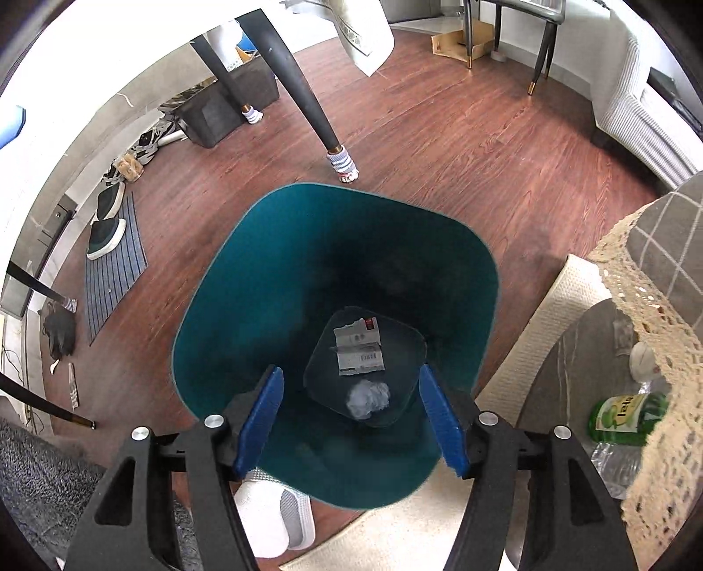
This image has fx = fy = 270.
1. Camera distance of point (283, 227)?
26.3 cm.
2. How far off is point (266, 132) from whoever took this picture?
74.0 cm.
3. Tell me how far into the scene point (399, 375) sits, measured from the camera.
41.5 cm.
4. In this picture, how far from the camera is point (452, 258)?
22.0 cm.
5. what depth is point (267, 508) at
30.3 cm.
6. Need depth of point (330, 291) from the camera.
42.4 cm.
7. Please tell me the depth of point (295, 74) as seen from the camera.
33.3 cm.
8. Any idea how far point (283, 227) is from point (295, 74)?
31.2 cm.
